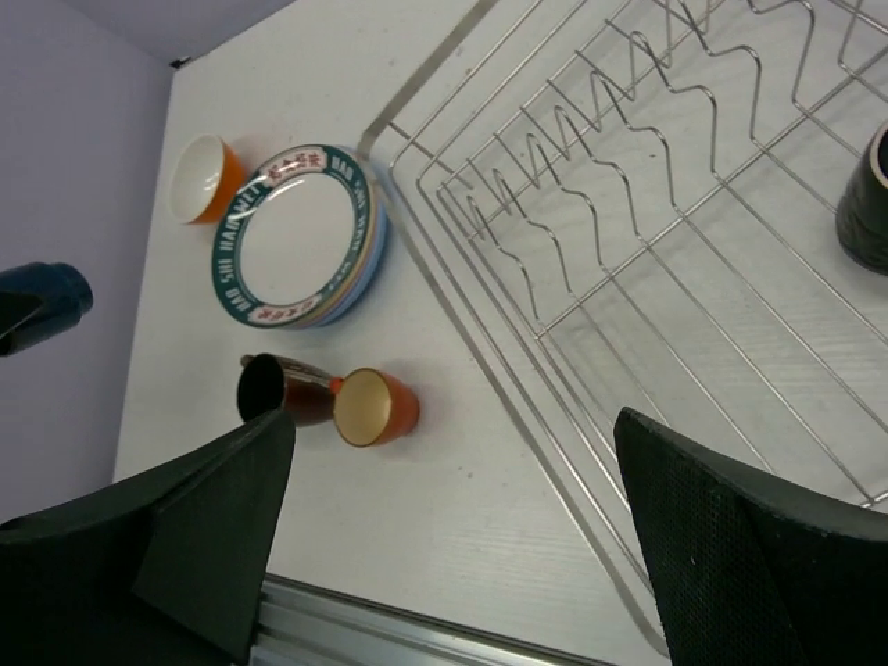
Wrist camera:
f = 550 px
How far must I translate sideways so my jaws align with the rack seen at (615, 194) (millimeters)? Probably 122mm right.
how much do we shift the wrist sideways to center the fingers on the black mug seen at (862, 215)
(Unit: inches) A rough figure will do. I'd say 8in right.
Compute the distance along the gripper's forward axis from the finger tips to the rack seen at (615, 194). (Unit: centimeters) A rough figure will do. It's 27cm.
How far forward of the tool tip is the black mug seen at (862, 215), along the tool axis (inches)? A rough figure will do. Around 5in forward.
